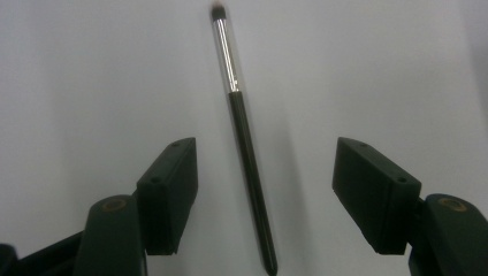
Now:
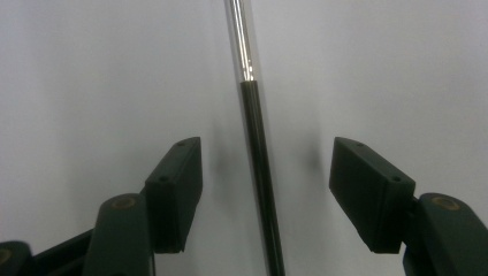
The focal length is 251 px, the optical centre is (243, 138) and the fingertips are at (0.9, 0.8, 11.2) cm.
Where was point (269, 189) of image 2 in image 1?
[260, 187]
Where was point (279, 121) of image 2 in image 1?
[264, 127]
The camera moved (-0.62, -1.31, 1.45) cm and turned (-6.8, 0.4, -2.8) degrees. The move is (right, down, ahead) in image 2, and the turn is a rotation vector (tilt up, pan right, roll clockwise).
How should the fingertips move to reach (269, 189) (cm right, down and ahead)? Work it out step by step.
Same point in image 1: (260, 187)
Lens distortion: small
Corrected for the turn = (260, 187) rotated by (6.8, -0.4, 2.8) degrees = (256, 157)
Shift in y = 157 - 189 = -32 px
Pixels from centre = 157 - 138 = 19 px
Depth = (focal length × move down - pixels from centre × move ahead) / shift = (251 × (-1.31) - 19 × 1.45) / (-32) = (-328.81 - 27.55) / (-32) = -356.36 / (-32) = 11.1 cm
Right of the camera = (x - centre x) × depth / focal length = (269 - 243) × 11.1 / 251 = 1.1 cm
Down from the camera = (y - centre y) × depth / focal length = (189 - 138) × 11.1 / 251 = 2.3 cm
From the fingertips = (right, down, depth) - fingertips = (1.1, 2.3, 11.1) - (0.9, 0.8, 11.2) = (0.2, 1.5, -0.1) cm
Between the fingers? maybe
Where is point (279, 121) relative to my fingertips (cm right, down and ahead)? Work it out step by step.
Same point in image 1: (264, 127)
Lens distortion: small
Corrected for the turn = (264, 127) rotated by (6.8, -0.4, 2.8) degrees = (264, 98)
Shift in y = 98 - 121 = -23 px
Pixels from centre = 98 - 138 = -40 px
Depth = (focal length × move down - pixels from centre × move ahead) / shift = (251 × (-1.31) - (-40) × 1.45) / (-23) = (-328.81 - (-58)) / (-23) = -270.81 / (-23) = 11.8 cm
Right of the camera = (x - centre x) × depth / focal length = (279 - 243) × 11.8 / 251 = 1.7 cm
Down from the camera = (y - centre y) × depth / focal length = (121 - 138) × 11.8 / 251 = -0.8 cm
From the fingertips = (right, down, depth) - fingertips = (1.7, -0.8, 11.8) - (0.9, 0.8, 11.2) = (0.8, -1.6, 0.6) cm
Between the fingers? maybe
